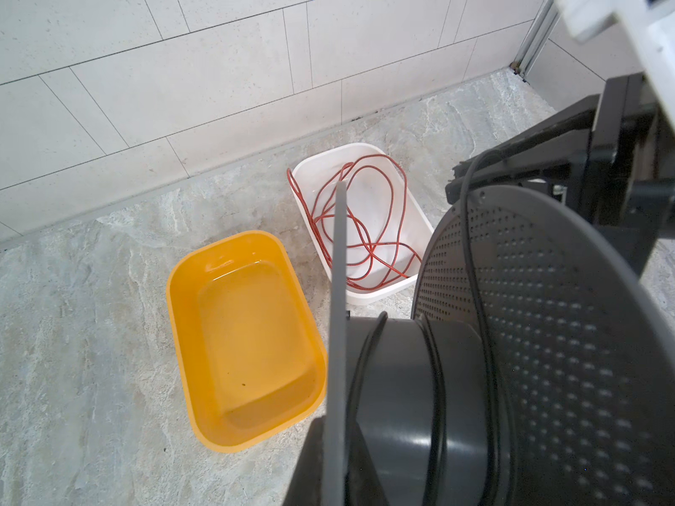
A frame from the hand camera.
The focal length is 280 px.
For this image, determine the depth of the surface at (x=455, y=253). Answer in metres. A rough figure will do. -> I'd estimate 0.14 metres.
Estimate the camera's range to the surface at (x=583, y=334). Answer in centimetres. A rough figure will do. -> It's roughly 7 centimetres from the lens.
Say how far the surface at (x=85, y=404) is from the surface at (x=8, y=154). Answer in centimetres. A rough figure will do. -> Best guess: 36 centimetres.
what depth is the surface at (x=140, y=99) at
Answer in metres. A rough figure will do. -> The surface at (x=140, y=99) sits about 0.43 metres away.
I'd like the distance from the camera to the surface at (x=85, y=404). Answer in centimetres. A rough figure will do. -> Around 35 centimetres.
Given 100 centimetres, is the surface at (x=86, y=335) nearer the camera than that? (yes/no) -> Yes.
